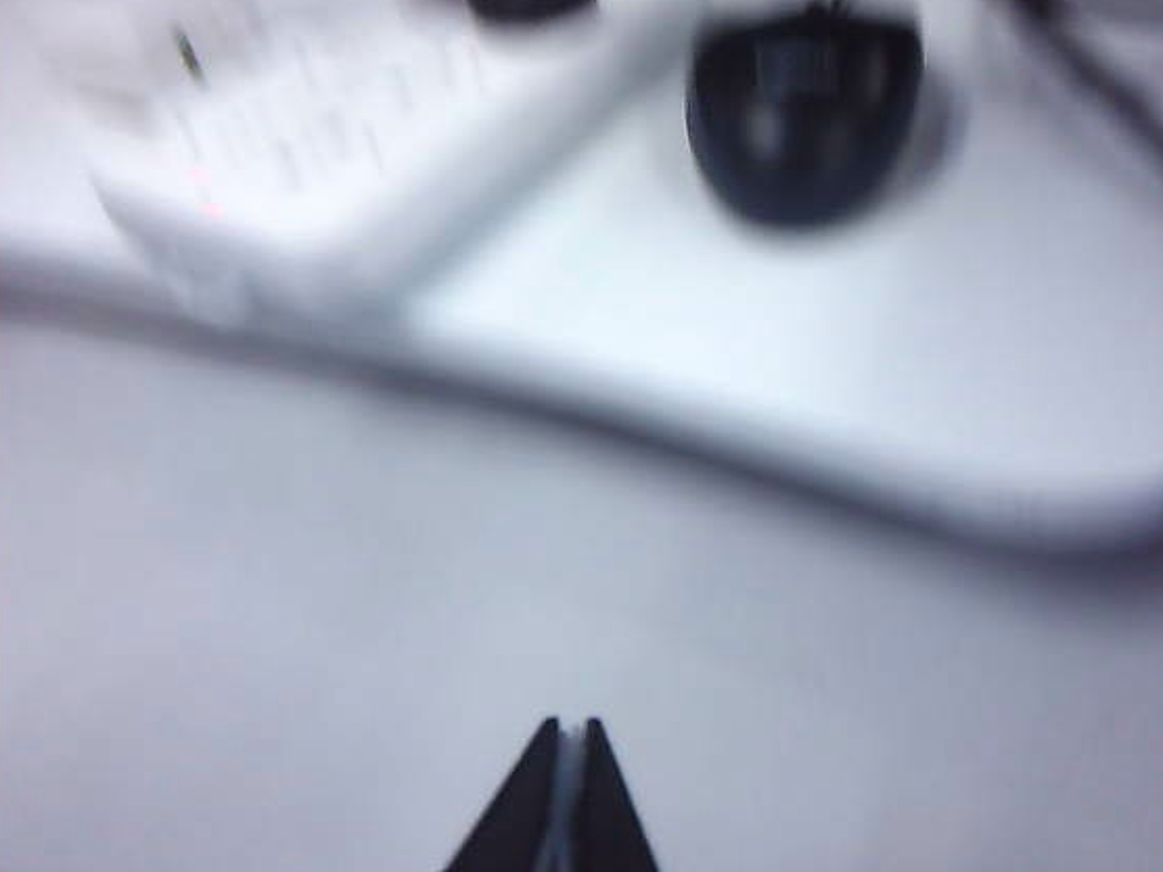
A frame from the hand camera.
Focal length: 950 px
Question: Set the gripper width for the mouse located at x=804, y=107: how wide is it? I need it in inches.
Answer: approx. 2.4 in

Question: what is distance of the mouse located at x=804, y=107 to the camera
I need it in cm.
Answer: approx. 22.7 cm

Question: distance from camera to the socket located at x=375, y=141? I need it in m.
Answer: approx. 0.235 m

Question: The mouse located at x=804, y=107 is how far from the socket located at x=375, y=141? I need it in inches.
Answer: approx. 4.1 in

